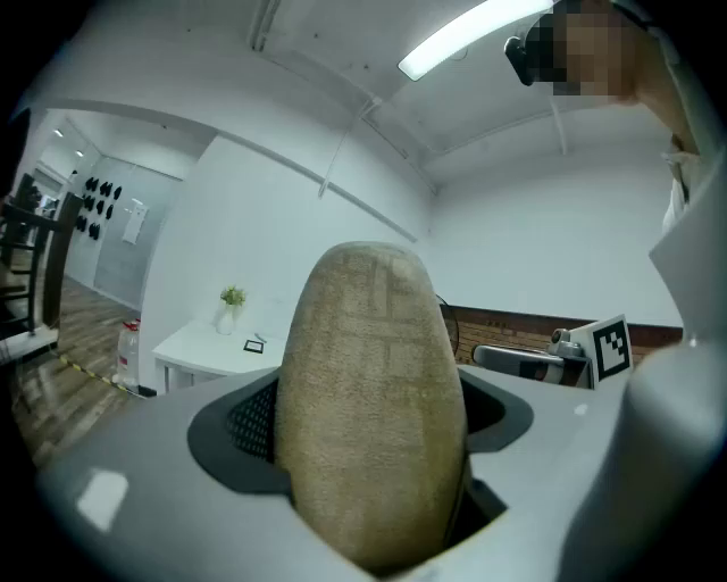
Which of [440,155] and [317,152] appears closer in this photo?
[317,152]

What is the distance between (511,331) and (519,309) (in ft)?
0.70

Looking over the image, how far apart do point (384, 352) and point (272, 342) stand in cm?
126.1

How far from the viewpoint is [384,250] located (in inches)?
3.71

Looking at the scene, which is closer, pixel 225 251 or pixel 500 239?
pixel 225 251

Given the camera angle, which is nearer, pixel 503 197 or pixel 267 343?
pixel 267 343

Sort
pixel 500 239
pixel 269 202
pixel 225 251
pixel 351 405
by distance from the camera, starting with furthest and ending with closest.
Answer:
pixel 500 239
pixel 269 202
pixel 225 251
pixel 351 405

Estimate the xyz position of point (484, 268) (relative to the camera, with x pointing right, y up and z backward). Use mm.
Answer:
(1127, 196, -1427)

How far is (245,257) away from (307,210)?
1.968 feet

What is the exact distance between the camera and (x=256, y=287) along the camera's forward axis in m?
1.12

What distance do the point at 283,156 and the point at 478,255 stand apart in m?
1.95

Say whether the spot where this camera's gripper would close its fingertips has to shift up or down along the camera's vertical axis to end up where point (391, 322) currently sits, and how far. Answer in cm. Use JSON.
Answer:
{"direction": "up", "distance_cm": 3.9}

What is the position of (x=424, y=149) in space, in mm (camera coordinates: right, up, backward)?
(768, 1826, -1804)

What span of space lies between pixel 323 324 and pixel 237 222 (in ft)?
4.54

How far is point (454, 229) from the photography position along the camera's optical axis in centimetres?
176.9

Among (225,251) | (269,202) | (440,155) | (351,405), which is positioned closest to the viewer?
(351,405)

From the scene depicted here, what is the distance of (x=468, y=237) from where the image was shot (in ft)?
5.32

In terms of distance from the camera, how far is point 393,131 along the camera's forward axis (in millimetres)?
1589

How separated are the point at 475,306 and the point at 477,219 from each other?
93.1 centimetres

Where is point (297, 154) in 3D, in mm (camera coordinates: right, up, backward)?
(-557, 1110, -1135)

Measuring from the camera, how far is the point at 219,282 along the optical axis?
38.41 inches

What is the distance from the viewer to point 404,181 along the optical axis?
1.79 metres

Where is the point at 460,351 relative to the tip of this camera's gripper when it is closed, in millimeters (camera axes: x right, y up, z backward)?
(926, -558, -1392)

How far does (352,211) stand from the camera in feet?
4.97

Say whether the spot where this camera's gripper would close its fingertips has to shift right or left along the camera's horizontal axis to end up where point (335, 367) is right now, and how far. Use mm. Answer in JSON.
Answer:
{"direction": "left", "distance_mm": 20}

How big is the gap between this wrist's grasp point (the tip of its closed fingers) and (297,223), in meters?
1.39

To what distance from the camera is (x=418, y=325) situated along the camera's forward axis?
0.07 m
